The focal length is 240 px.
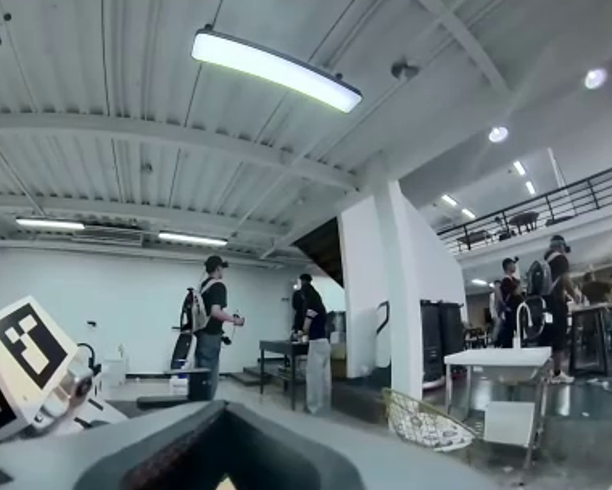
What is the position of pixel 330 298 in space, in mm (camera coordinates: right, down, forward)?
(550, 1120, 5164)

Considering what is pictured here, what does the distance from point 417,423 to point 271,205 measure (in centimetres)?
317.3

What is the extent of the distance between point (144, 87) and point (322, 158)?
1.916m

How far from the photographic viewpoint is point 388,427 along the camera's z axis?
6.656 ft

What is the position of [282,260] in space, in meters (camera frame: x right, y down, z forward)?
(-0.476, 0.312, 5.092)

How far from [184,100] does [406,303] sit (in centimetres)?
264.2

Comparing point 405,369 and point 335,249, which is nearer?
point 405,369

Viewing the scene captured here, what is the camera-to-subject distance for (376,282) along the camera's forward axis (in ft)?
10.891

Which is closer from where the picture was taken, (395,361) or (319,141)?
(395,361)

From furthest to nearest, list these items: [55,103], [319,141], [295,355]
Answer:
[295,355] > [319,141] > [55,103]

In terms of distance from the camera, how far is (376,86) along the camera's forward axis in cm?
194.9

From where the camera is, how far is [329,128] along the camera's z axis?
2316mm

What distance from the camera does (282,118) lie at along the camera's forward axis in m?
2.181

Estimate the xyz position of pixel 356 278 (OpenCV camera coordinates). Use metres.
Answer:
(0.671, 0.418, 3.255)

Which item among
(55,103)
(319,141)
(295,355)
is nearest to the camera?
(55,103)

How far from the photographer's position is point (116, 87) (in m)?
1.423

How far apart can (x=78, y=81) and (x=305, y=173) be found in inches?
89.61

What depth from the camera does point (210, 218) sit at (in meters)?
3.619

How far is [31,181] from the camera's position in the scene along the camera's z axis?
1876 mm

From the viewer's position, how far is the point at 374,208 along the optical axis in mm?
3703

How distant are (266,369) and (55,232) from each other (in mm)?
4744

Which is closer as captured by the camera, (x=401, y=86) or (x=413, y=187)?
(x=401, y=86)

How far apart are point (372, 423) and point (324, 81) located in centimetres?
303.3
